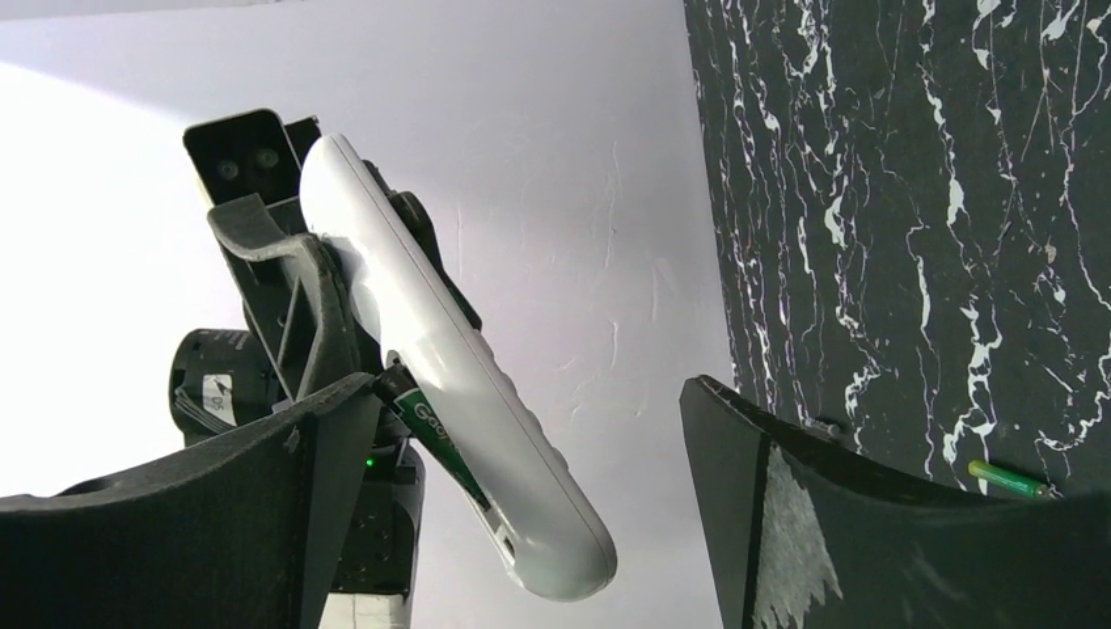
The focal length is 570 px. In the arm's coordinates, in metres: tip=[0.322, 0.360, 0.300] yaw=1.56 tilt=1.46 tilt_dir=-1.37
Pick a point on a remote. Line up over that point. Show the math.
Remote: at (433, 379)
Spot straight below the gripper: (526, 387)
Error right in the picture ≈ 0.001 m
Error up in the picture ≈ 0.014 m
Picture right, in the arm's axes = (cos(yaw), sin(yaw)) = (cos(1.56), sin(1.56)) = (0.011, 1.000)
Picture up, in the arm's axes = (-sin(yaw), cos(yaw)) = (-1.000, 0.011)
Move = error right * picture right + error up * picture up = 0.001 * (0.011, 1.000) + 0.014 * (-1.000, 0.011) = (-0.014, 0.001) m
New position = tip + move = (0.322, 0.360) + (-0.014, 0.001) = (0.308, 0.361) m
Distance to move = sqrt((-0.014)^2 + 0.001^2) = 0.014 m
Already lined up (within 0.02 m)? 0.014 < 0.02, so yes
